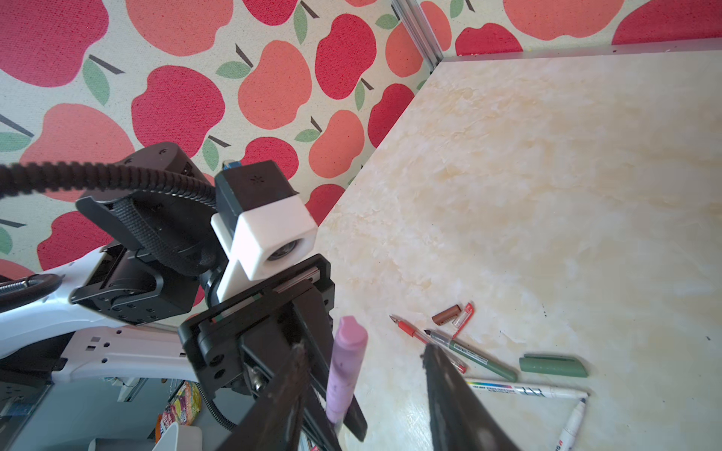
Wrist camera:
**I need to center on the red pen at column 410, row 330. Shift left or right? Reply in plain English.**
Relative to the end effector, the red pen at column 410, row 330 falls on the right.

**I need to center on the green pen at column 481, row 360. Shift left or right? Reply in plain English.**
Relative to the end effector, the green pen at column 481, row 360 falls on the right.

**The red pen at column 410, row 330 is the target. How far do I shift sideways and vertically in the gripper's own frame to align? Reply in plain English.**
The sideways and vertical offset from the gripper's axis to the red pen at column 410, row 330 is 7.4 centimetres right and 23.5 centimetres down.

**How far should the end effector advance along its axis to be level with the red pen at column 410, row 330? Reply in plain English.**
For the fingertips to be even with the red pen at column 410, row 330, the arm must advance 20.7 centimetres.

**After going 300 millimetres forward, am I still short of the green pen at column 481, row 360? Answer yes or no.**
no

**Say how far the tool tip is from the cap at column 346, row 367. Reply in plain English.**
Straight-line range from the fingertips to the cap at column 346, row 367: 0.9 centimetres.

